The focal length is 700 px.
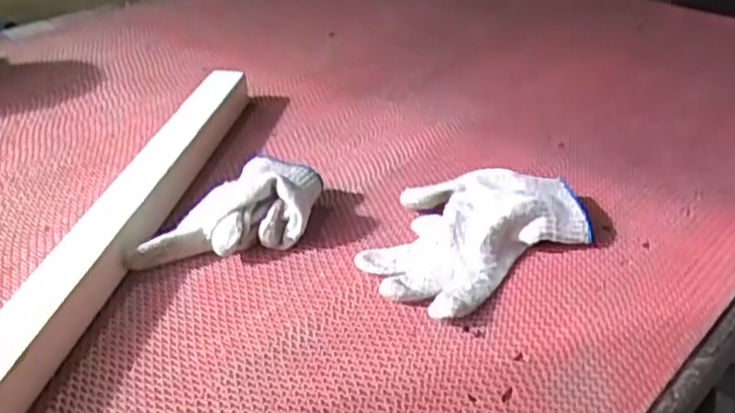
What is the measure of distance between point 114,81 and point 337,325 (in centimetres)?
44.5

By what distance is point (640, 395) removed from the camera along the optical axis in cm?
40.8

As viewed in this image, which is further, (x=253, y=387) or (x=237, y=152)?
(x=237, y=152)

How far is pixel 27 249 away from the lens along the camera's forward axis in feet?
1.75

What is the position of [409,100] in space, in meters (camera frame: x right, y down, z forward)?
(0.043, -0.107, 0.714)

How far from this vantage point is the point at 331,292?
1.604 ft

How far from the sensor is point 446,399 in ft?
1.35

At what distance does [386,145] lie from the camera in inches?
25.11

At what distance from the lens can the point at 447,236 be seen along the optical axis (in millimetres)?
500

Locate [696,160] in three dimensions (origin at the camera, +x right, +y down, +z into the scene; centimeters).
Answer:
(28.6, -4.0, 61.1)

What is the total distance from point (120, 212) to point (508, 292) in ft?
0.92

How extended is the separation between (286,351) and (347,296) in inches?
2.48

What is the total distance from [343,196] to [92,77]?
366mm

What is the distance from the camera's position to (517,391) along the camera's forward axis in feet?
1.36

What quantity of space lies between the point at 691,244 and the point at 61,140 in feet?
1.82

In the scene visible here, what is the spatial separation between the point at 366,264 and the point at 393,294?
3.9 cm

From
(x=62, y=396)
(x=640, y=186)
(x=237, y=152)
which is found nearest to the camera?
(x=62, y=396)

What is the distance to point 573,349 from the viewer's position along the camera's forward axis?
439 millimetres

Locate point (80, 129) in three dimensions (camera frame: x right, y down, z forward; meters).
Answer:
(-0.279, -0.075, 0.683)

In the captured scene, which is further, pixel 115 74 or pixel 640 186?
pixel 115 74

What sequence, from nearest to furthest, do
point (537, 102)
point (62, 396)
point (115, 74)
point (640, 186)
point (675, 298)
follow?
1. point (62, 396)
2. point (675, 298)
3. point (640, 186)
4. point (115, 74)
5. point (537, 102)

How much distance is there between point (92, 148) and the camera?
0.65 metres

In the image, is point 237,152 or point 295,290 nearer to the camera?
point 295,290
